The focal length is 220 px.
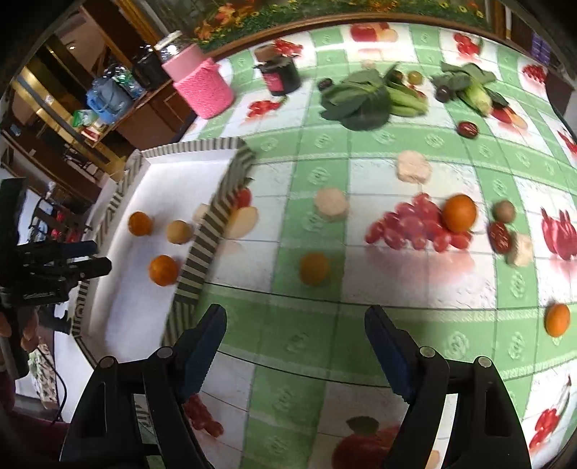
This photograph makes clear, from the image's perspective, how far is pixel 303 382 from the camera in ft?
0.48

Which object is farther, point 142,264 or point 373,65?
point 373,65

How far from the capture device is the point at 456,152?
0.17 metres

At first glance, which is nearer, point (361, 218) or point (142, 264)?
point (361, 218)

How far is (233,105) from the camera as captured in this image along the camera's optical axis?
1.080 feet

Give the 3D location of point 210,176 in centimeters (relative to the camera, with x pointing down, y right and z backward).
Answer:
(-9.0, -10.5, -25.4)

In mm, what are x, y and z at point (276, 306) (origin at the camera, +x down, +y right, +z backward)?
(47, -14, -175)

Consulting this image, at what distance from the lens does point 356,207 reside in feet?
0.60

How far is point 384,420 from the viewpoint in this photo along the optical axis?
0.12 meters

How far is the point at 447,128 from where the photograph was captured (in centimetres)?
18.4

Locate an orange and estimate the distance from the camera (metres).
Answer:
[315,269], 0.163 metres

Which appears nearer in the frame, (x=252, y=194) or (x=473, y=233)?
(x=473, y=233)

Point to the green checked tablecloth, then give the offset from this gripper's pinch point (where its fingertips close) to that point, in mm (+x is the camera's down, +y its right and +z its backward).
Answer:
(325, 346), offset (36, 22, -23)

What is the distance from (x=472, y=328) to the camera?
119 millimetres

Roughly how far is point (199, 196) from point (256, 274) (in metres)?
0.13

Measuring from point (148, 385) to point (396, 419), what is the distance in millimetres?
158

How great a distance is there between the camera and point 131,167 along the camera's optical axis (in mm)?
274

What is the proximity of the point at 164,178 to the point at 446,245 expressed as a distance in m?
0.36

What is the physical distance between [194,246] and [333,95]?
0.24 metres
